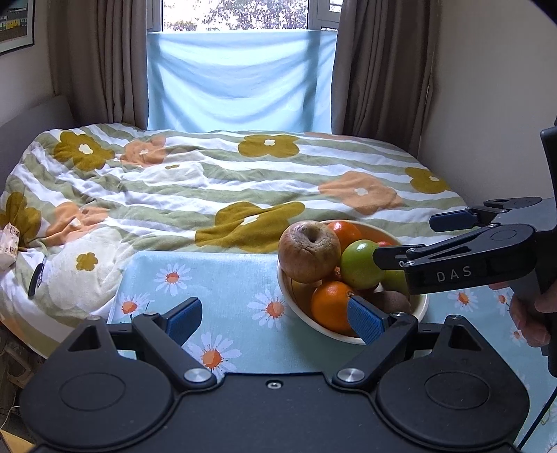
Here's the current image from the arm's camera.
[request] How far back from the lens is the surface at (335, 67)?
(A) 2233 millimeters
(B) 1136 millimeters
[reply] (B) 1136 millimeters
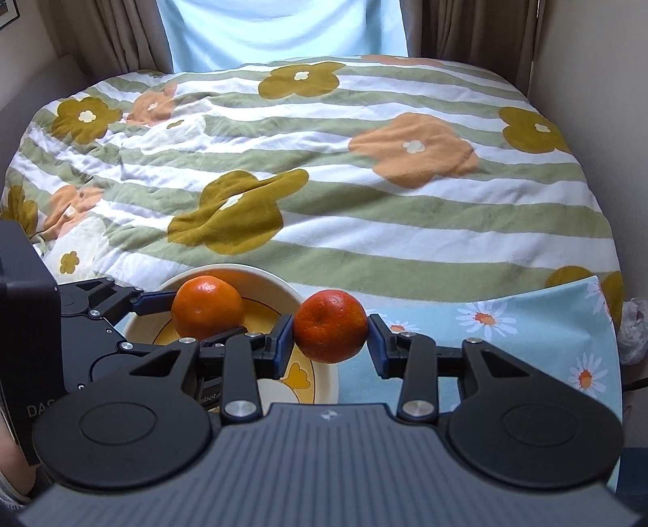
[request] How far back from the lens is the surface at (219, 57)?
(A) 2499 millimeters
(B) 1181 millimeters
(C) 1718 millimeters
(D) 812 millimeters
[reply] (B) 1181 millimeters
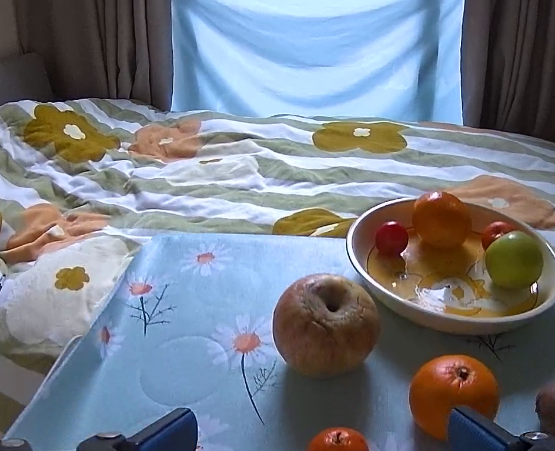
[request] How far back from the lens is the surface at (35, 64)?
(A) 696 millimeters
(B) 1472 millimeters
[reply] (B) 1472 millimeters
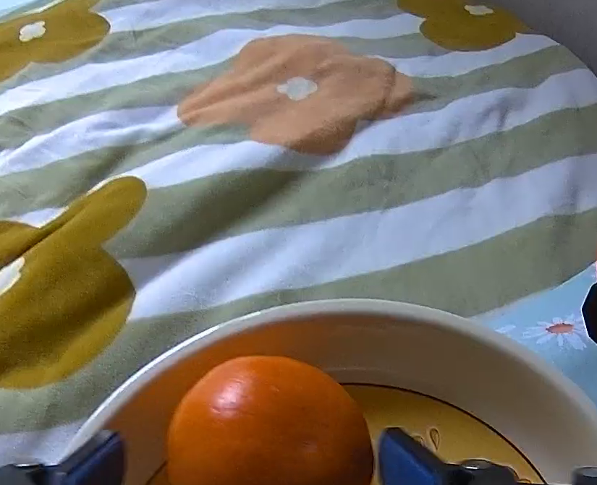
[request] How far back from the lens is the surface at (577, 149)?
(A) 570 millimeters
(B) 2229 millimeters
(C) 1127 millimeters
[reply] (A) 570 millimeters
